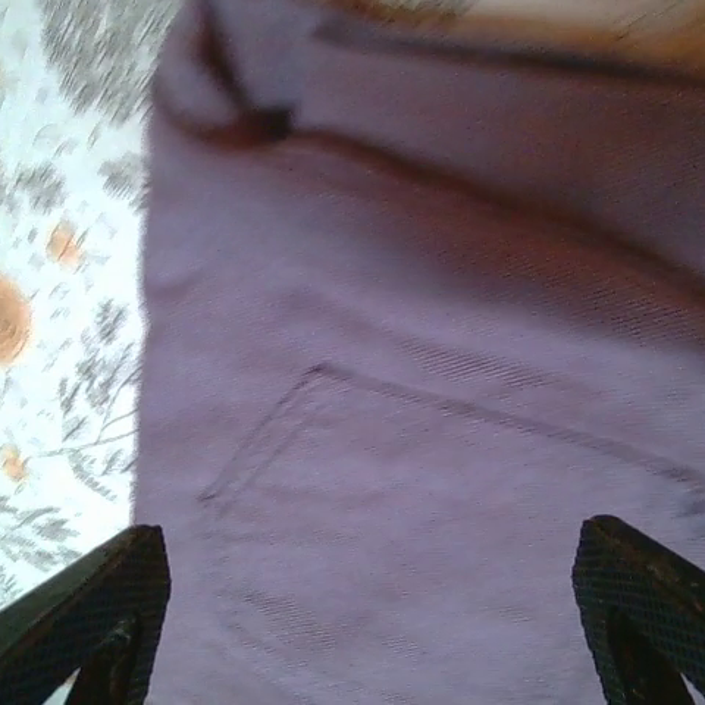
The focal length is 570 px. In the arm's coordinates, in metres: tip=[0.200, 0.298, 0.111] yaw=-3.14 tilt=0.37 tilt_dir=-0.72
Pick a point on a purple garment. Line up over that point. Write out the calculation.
Purple garment: at (476, 442)
Where the gripper would land: (443, 410)
Error right in the image ≈ 0.010 m
Error up in the image ≈ -0.010 m
Image right, in the arm's axes = (cos(yaw), sin(yaw)) = (cos(-3.14), sin(-3.14)) = (-1.000, -0.002)
Image up, in the arm's axes = (-sin(yaw), cos(yaw)) = (0.002, -1.000)
Move = error right × image right + error up × image up = 0.010 × (-1.000, -0.002) + (-0.010) × (0.002, -1.000) = (-0.010, 0.010) m
Goal = tip + move = (0.200, 0.298) + (-0.010, 0.010) = (0.190, 0.308) m
Length of the move = √((-0.010)² + 0.010²) = 0.014 m
Lined up before moving (within 0.02 m)? 0.014 < 0.02, so yes
